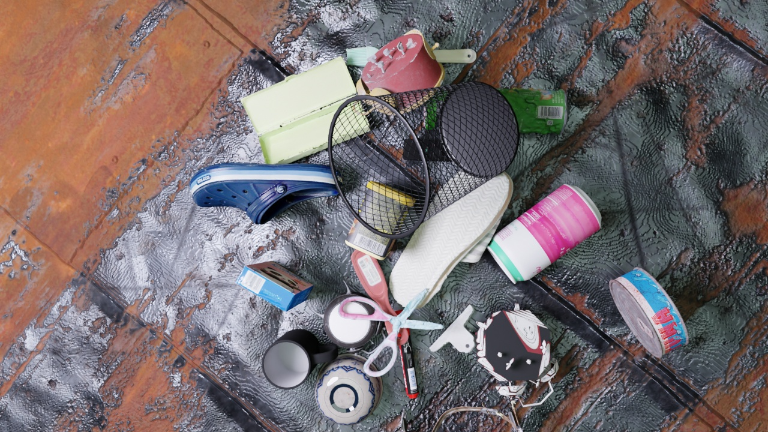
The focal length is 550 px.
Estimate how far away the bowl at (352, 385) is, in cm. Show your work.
Endpoints: (347, 354), (347, 424)
True size ≈ 11.7 cm
Size in pixels = 424 − 354 = 70 px
Distance from the camera = focal length × true size ÷ size in pixels = 550 × 11.7 ÷ 70 = 91.9 cm
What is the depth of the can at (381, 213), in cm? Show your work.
Endpoints: (393, 188), (364, 253)
True size ≈ 11.2 cm
Size in pixels = √((393 − 364)² + (253 − 188)²) = 71 px
Distance from the camera = focal length × true size ÷ size in pixels = 550 × 11.2 ÷ 71 = 86.8 cm
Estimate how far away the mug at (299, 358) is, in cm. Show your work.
Endpoints: (273, 385), (330, 343)
True size ≈ 11.6 cm
Size in pixels = √((330 − 273)² + (385 − 343)²) = 71 px
Distance from the camera = focal length × true size ÷ size in pixels = 550 × 11.6 ÷ 71 = 89.9 cm
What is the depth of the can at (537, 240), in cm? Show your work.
Endpoints: (498, 265), (590, 199)
True size ≈ 17.8 cm
Size in pixels = √((590 − 498)² + (265 − 199)²) = 113 px
Distance from the camera = focal length × true size ÷ size in pixels = 550 × 17.8 ÷ 113 = 86.6 cm
